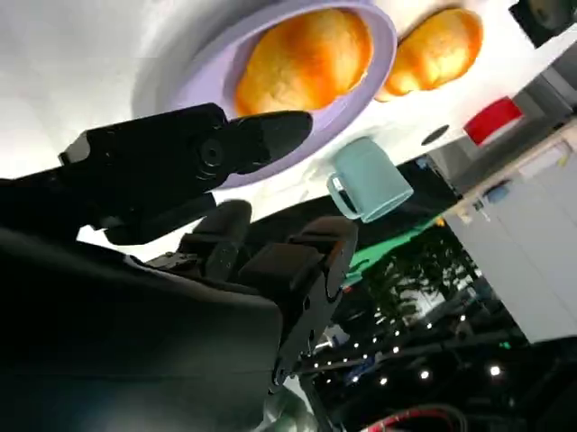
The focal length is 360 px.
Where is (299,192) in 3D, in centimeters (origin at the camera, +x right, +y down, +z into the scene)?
(1.7, -4.2, 53.8)

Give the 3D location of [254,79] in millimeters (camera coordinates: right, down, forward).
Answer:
(-21, -89, 222)

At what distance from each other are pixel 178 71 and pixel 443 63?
220mm

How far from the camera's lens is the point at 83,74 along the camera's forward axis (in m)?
0.181

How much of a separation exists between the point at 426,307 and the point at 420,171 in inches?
128.51

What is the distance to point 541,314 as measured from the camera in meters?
2.336

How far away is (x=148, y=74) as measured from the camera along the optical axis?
202 mm

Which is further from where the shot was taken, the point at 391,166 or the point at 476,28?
the point at 391,166

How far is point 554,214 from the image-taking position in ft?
6.764

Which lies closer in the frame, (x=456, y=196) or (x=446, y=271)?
(x=456, y=196)

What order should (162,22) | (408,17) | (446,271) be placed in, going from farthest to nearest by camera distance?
(446,271) → (408,17) → (162,22)

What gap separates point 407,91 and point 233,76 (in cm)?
17.6

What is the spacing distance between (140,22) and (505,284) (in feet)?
9.376

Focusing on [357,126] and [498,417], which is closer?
[357,126]

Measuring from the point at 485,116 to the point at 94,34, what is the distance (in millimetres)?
676

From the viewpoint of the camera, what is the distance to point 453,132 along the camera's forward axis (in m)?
0.694

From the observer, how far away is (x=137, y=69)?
19.6 centimetres

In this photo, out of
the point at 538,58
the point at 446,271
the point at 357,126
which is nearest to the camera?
the point at 357,126

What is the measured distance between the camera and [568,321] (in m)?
2.212

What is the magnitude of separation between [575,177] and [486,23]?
206.7 centimetres

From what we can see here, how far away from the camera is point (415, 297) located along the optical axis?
4.009 m

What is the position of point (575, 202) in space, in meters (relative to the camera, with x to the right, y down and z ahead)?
(1.606, -0.094, 1.957)

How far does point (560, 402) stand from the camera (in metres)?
3.166
